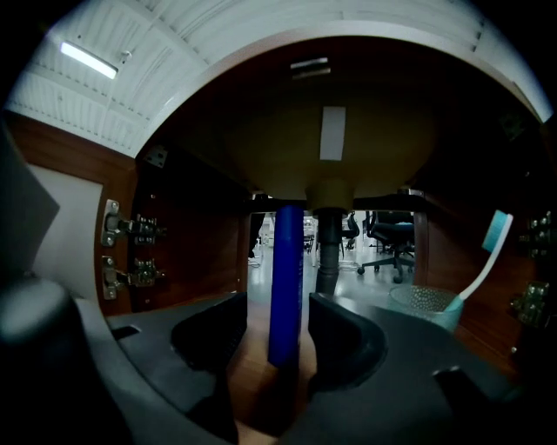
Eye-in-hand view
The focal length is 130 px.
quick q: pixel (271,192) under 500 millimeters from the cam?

Yes.

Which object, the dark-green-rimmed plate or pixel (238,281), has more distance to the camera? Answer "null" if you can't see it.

null

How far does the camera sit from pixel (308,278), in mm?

1046 millimeters.

